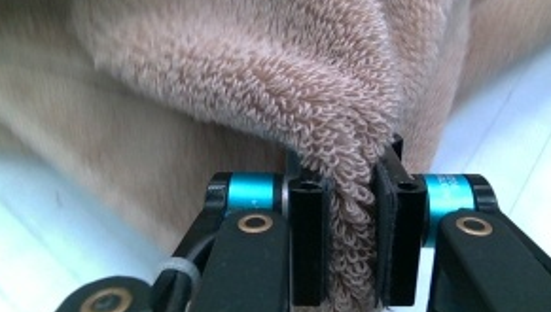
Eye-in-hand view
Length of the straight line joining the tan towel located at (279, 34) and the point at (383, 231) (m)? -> ~0.051 metres.
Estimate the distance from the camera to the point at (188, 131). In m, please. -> ~0.116 metres.
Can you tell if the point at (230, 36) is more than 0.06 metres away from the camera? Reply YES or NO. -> YES.
